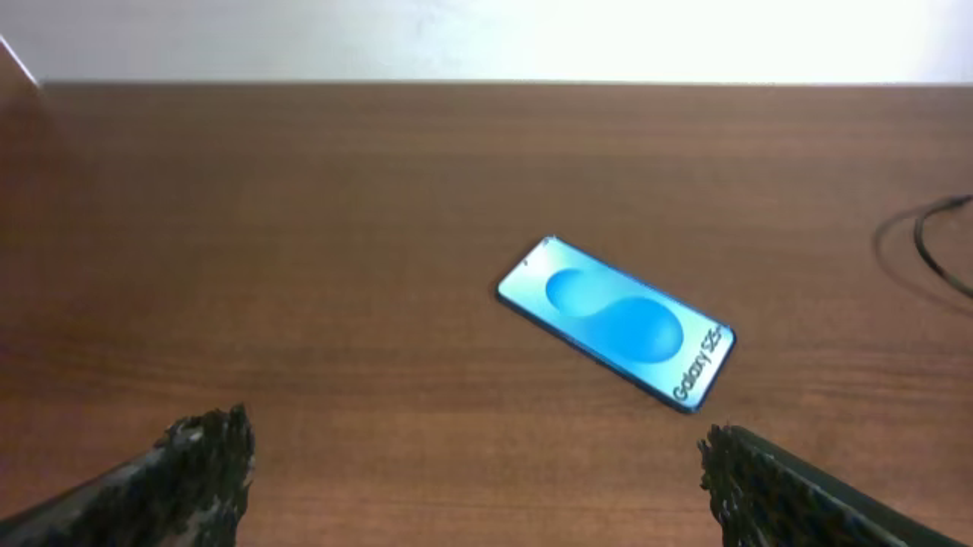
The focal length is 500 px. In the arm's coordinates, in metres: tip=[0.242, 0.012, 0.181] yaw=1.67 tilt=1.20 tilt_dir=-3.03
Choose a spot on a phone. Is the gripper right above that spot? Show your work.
Phone: at (613, 316)
Spot straight below the gripper: below the picture
Error right in the picture ≈ 0.085 m
Error up in the picture ≈ 0.176 m
Picture right, in the arm's axes = (cos(yaw), sin(yaw)) = (cos(1.67), sin(1.67)) = (-0.099, 0.995)
Picture up, in the arm's axes = (-sin(yaw), cos(yaw)) = (-0.995, -0.099)
Move = error right · picture right + error up · picture up = 0.085 · (-0.099, 0.995) + 0.176 · (-0.995, -0.099) = (-0.184, 0.067) m
Target = tip + move = (0.242, 0.012) + (-0.184, 0.067) = (0.058, 0.079) m
Distance to move = √((-0.184)² + 0.067²) = 0.196 m
Lined up (within 0.02 m)? 0.196 ≥ 0.02, so no
